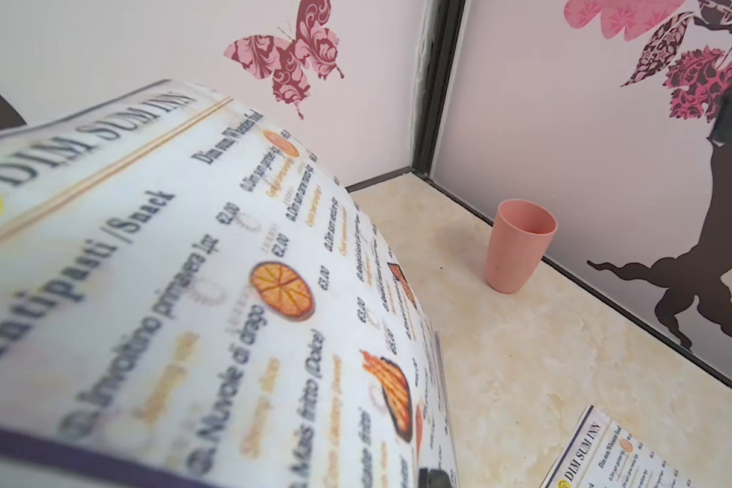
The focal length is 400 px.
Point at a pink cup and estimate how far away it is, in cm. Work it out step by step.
Pixel: (532, 219)
Edges: (490, 240), (543, 255)
Size in pixels = √((543 − 490)² + (255 − 240)²) = 55 px
Physical size ≈ 6.9 cm
Depth = focal length × physical size ÷ size in pixels = 400 × 6.9 ÷ 55 = 50.2 cm
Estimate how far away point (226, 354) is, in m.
0.063
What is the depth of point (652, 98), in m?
0.532
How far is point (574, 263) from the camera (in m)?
0.695
